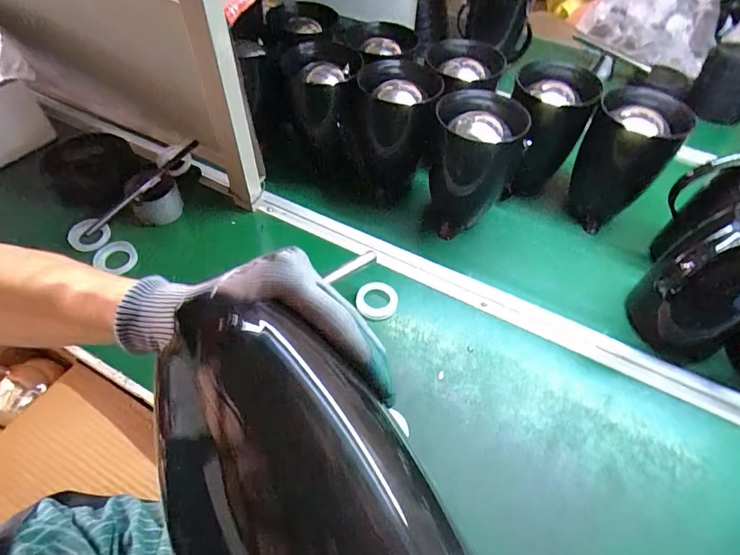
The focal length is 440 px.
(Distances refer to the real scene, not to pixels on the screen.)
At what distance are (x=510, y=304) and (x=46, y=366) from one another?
2.204ft

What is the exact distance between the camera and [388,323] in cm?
61.0

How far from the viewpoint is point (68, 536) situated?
0.367m

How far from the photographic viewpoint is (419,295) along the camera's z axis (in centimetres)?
64.9

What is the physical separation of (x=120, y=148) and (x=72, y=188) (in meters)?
0.110

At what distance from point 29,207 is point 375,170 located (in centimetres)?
59.5

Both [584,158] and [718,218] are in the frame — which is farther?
[584,158]

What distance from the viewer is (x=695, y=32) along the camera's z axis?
1.419 meters

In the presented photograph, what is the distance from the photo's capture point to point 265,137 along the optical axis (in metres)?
0.816

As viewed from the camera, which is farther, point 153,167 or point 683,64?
point 683,64

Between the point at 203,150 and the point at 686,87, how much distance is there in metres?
1.104

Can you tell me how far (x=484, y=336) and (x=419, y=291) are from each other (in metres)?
0.115

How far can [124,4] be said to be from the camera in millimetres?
630

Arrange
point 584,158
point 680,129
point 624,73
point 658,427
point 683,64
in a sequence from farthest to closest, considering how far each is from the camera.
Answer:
point 683,64 → point 624,73 → point 584,158 → point 680,129 → point 658,427

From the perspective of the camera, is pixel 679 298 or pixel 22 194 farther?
pixel 22 194

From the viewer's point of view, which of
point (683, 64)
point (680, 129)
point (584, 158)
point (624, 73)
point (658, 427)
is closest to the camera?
point (658, 427)

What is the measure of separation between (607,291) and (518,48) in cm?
67.4

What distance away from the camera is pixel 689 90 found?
1.040 metres

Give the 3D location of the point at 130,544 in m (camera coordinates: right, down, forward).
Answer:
(-0.207, 0.231, 0.379)

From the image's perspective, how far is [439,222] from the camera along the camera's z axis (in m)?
0.746

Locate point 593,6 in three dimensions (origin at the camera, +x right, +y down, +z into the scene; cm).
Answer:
(81.3, -98.7, 160.2)

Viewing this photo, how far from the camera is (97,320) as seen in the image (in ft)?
0.920

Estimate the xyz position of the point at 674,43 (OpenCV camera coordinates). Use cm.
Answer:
(102.2, -78.6, 147.7)
